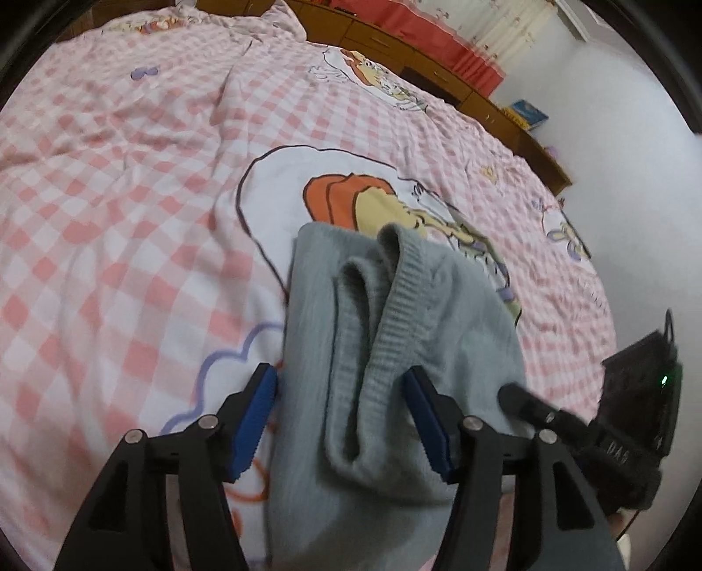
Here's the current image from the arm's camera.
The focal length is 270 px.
What's the depth to pixel x=341, y=264, in meters? Digits only. Answer: 0.157
i need the depth for pixel x=354, y=342
I need it in meters. Digits only. Answer: 0.129
What's the straight distance from pixel x=354, y=342 over to pixel x=492, y=138, in meters? Digits only. Answer: 0.892
Pixel x=346, y=451 to pixel x=246, y=138, how far, in meters? Digits only. Answer: 0.254
What distance separates pixel x=152, y=149 from the camera, in meters? Digits only. Answer: 0.173
